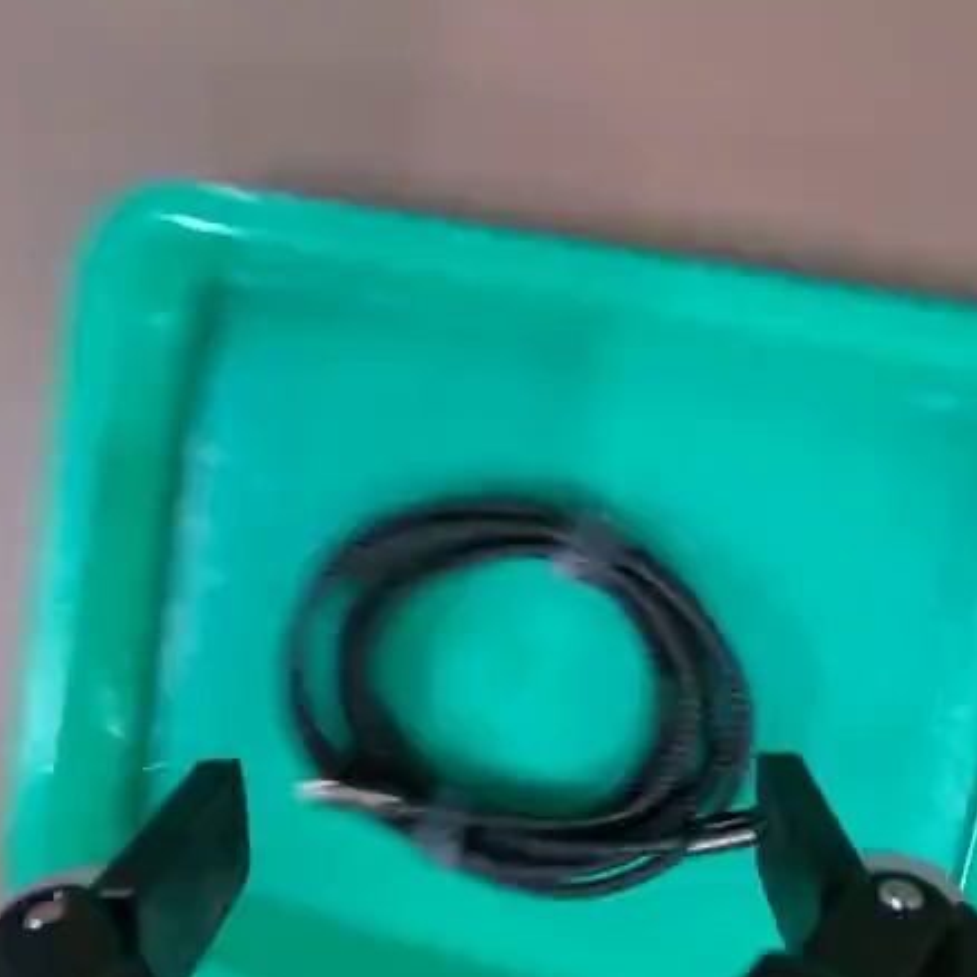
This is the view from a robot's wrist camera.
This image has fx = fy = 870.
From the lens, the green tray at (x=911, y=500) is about 0.269 m away.
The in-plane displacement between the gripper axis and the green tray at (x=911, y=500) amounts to 0.119 m to the right and 0.028 m up.
